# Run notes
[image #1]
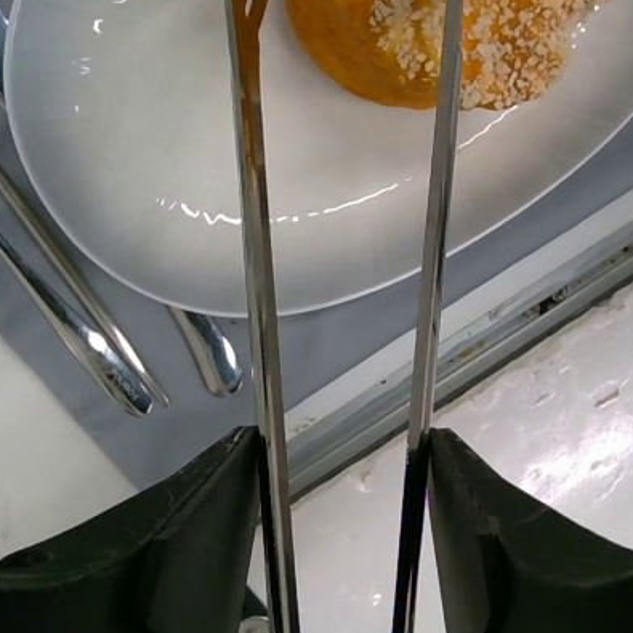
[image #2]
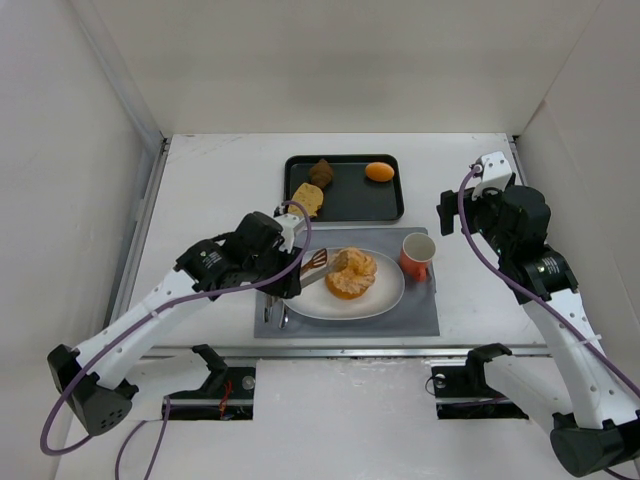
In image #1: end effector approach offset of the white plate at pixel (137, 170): 15 cm
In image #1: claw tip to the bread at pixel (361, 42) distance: 15 cm
